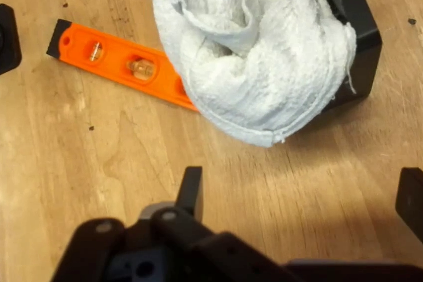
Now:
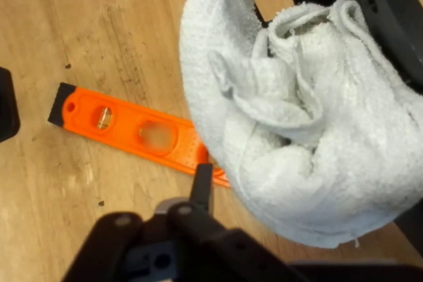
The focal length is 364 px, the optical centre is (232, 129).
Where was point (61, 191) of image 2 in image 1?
[56, 117]
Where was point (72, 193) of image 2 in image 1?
[66, 119]
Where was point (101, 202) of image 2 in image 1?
[91, 127]
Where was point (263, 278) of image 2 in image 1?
on the gripper
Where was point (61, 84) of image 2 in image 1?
[59, 20]
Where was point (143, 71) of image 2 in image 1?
[132, 11]
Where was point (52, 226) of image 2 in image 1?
[48, 147]
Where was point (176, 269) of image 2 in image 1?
on the gripper
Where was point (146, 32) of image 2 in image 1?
out of view
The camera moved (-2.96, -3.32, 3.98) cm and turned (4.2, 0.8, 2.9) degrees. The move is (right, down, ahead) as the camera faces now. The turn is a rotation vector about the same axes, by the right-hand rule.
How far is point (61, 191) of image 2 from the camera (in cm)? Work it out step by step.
In image 1: (56, 117)
Lens distortion: small
Corrected for the turn = (56, 117) rotated by (-4.2, -0.8, -2.9) degrees = (50, 153)
Disparity in y = 153 - 191 = -38 px
Pixels from centre = 153 - 129 = 24 px
Depth = (focal length * move down - pixels from centre * move ahead) / disparity = (364 * (-3.32) - 24 * 3.98) / (-38) = (-1208.48 - 95.52) / (-38) = -1304 / (-38) = 34.3 cm
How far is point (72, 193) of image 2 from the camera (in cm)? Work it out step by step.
In image 1: (66, 119)
Lens distortion: small
Corrected for the turn = (66, 119) rotated by (-4.2, -0.8, -2.9) degrees = (60, 154)
Disparity in y = 154 - 193 = -39 px
Pixels from centre = 154 - 129 = 25 px
Depth = (focal length * move down - pixels from centre * move ahead) / disparity = (364 * (-3.32) - 25 * 3.98) / (-39) = (-1208.48 - 99.5) / (-39) = -1307.98 / (-39) = 33.5 cm
